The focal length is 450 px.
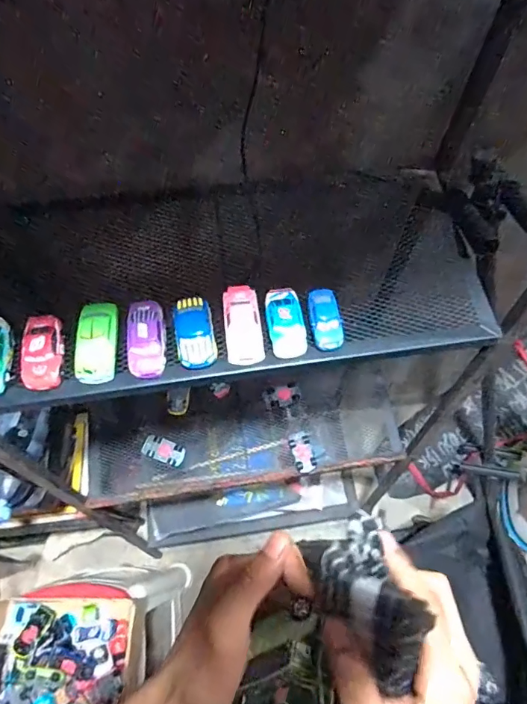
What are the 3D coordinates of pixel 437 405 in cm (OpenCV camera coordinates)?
(49.6, 15.3, 127.2)

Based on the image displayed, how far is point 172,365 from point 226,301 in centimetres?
8.4

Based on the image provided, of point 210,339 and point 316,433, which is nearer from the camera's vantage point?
point 210,339

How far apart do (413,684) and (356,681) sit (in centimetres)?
3.0

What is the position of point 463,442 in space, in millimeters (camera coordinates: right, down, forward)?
(556, 253, 1232)

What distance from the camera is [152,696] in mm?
238

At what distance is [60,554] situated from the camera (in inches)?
50.13

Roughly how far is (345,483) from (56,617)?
29.39 inches

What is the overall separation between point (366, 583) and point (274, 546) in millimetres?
54

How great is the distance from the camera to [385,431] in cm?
136.2

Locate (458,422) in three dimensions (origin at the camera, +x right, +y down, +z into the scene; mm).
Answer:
(544, 197, 1237)

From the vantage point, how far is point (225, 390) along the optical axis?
846 millimetres

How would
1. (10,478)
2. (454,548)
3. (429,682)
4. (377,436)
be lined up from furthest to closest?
(377,436) > (454,548) > (10,478) > (429,682)

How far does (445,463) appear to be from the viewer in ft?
4.197

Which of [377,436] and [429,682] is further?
[377,436]

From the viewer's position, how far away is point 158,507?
112.4 centimetres

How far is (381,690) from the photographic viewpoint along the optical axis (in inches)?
8.88

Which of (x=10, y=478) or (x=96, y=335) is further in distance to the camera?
(x=10, y=478)

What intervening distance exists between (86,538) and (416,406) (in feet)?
3.328

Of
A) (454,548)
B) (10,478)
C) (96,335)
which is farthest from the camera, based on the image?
(454,548)

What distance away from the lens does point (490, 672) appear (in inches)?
32.74

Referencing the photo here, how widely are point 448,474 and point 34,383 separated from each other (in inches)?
46.26

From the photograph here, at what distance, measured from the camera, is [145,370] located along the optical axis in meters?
0.439
